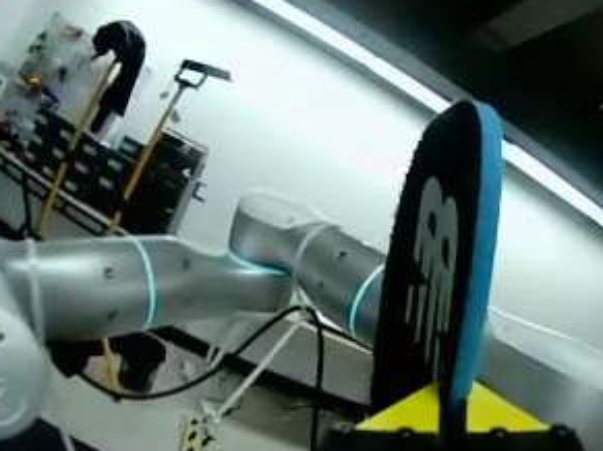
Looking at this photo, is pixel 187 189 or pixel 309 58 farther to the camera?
pixel 309 58

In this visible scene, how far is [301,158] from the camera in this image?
3.204 metres

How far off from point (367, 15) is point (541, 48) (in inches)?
52.88

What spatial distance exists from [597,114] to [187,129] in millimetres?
3299

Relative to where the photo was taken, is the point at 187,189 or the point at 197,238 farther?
the point at 197,238

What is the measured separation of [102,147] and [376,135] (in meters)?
2.027

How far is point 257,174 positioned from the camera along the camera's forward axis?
317.9cm

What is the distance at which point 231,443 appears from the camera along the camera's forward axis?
228.4cm

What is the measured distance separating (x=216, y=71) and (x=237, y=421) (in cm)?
208.7

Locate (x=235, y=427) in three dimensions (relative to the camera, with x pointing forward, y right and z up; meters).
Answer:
(2.492, -0.483, -1.210)

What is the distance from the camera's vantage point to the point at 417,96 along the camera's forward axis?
2.993 meters

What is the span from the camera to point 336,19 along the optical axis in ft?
9.203

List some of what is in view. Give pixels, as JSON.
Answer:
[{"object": "insole", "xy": [444, 261]}]

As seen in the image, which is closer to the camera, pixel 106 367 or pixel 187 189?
pixel 106 367

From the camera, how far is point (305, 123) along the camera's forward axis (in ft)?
10.505

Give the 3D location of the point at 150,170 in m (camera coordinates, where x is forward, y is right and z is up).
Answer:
(2.744, -1.016, 0.346)

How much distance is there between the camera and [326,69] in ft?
10.549

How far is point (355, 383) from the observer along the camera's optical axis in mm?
3393
